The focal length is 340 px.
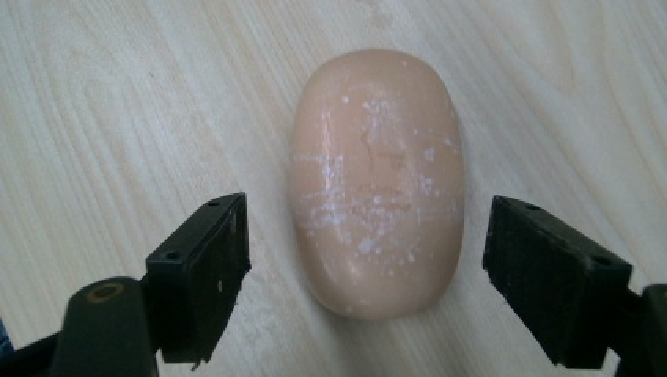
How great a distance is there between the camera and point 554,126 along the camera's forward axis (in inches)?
5.13

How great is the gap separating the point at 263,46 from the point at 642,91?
148 mm

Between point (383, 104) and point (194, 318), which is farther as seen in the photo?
point (383, 104)

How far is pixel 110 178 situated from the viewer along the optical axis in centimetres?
13.6

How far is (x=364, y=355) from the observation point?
0.426 ft

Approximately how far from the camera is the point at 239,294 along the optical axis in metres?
0.133

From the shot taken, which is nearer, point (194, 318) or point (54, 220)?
point (194, 318)

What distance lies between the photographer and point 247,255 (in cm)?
9.6

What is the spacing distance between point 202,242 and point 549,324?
0.075 metres

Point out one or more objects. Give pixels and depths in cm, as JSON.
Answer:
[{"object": "soap", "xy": [376, 184], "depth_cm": 10.6}]

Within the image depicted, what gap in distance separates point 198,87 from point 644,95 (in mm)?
173

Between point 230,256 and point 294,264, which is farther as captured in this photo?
point 294,264

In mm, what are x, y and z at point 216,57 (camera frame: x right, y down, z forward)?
(-47, -53, 137)

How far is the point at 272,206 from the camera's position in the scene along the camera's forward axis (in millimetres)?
134

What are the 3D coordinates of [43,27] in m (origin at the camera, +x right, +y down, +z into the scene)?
(-0.119, -0.066, 0.140)

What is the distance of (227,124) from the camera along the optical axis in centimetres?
13.6

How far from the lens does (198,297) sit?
6.7 cm

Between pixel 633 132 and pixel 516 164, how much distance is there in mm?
46
